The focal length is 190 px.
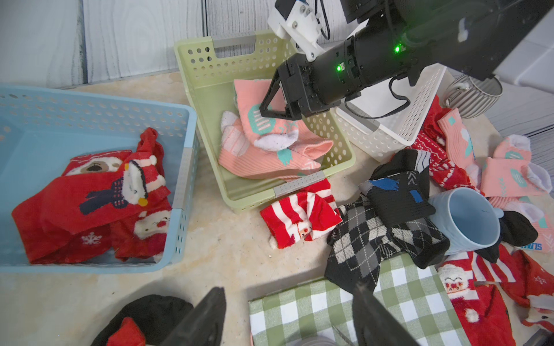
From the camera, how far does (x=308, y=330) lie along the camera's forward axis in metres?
0.274

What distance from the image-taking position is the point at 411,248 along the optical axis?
33.0cm

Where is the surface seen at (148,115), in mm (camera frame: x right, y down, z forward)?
(-205, -96, 292)

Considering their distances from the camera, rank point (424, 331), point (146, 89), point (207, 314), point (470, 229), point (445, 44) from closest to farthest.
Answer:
point (207, 314), point (445, 44), point (424, 331), point (470, 229), point (146, 89)

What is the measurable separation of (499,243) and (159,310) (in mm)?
603

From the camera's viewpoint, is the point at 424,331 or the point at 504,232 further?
the point at 504,232

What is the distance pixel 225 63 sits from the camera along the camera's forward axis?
1.226ft

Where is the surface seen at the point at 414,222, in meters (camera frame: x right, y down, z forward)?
(0.223, 0.063, 0.332)

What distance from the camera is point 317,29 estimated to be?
22.1 cm

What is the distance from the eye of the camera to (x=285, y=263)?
1.009ft

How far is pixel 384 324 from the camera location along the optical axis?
6.6 cm

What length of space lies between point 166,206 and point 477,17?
357 mm

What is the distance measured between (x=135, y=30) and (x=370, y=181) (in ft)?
1.580

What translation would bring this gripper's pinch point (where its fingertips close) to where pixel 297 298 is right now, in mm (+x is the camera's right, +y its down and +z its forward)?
(19, 103, 181)

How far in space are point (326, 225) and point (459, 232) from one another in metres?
0.193

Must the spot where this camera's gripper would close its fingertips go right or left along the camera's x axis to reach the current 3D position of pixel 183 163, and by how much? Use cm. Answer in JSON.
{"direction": "left", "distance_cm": 13.0}

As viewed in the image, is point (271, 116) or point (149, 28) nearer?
point (271, 116)

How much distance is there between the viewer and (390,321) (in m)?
0.068

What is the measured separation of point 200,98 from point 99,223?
0.254 meters

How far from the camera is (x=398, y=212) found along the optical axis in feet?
0.997

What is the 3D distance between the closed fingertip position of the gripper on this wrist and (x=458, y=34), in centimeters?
19.6

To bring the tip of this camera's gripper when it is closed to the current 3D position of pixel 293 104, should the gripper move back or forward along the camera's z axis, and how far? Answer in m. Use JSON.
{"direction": "forward", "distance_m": 0.142}

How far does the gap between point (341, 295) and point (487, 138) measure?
55.3 cm

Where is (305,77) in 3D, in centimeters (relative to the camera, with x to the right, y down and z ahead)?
(2.5, -11.5, 22.7)

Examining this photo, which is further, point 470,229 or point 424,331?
point 470,229

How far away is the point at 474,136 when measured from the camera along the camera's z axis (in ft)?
1.619

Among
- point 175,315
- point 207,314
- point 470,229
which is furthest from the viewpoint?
point 470,229
